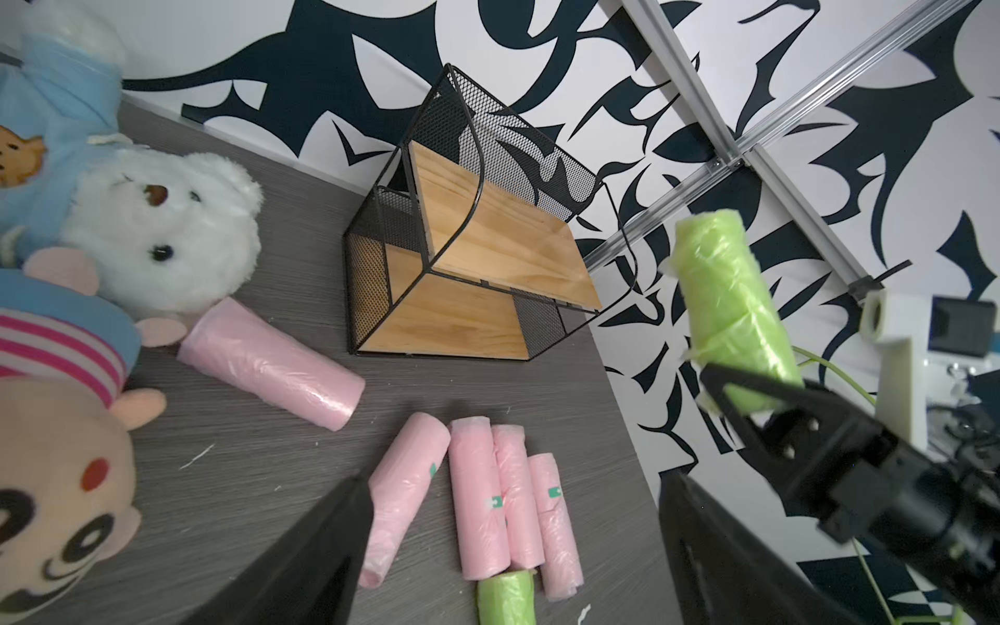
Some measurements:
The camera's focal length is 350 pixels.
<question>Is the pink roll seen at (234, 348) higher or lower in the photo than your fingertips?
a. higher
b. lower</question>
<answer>a</answer>
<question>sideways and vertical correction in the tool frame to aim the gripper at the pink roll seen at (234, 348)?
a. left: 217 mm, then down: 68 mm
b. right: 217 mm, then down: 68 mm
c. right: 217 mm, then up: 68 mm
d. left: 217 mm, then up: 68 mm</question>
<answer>a</answer>
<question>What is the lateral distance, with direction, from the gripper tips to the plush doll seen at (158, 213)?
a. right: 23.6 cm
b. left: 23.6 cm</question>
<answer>b</answer>
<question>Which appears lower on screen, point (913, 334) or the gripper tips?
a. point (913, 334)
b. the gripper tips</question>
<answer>b</answer>
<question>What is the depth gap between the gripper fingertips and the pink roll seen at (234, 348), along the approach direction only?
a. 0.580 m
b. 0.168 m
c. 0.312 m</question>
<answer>b</answer>
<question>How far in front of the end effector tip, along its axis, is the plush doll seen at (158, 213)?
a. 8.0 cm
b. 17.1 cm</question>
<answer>b</answer>
